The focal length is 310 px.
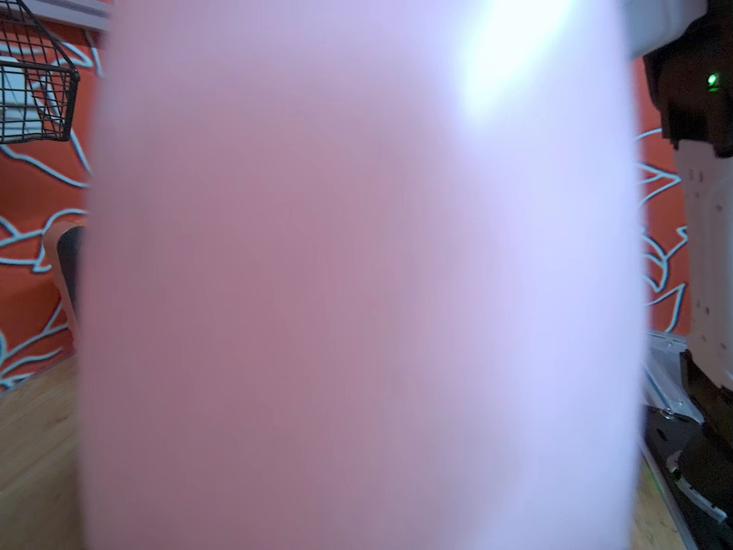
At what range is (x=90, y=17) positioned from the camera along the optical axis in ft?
1.217

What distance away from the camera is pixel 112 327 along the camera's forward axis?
74 mm

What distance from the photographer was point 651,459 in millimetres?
345

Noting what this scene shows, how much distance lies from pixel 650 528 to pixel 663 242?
1.399 ft

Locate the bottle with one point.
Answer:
(352, 285)

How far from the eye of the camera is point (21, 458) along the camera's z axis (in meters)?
0.301

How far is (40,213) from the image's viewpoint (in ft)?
1.271

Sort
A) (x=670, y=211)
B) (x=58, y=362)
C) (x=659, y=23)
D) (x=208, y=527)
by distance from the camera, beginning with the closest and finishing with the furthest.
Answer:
(x=208, y=527), (x=659, y=23), (x=58, y=362), (x=670, y=211)

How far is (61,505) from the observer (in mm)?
271

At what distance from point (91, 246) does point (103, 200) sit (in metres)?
0.011

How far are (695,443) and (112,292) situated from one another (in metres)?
0.500

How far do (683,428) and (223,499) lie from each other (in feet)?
1.745

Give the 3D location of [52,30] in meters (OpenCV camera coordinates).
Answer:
(-0.373, -0.272, 0.359)

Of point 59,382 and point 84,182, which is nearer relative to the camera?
point 59,382

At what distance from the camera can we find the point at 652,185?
0.485 metres

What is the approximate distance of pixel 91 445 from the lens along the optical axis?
3.11 inches

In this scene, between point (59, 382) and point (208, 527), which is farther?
point (59, 382)

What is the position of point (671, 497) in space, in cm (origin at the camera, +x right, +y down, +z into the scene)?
(30.4, 20.8, 30.9)
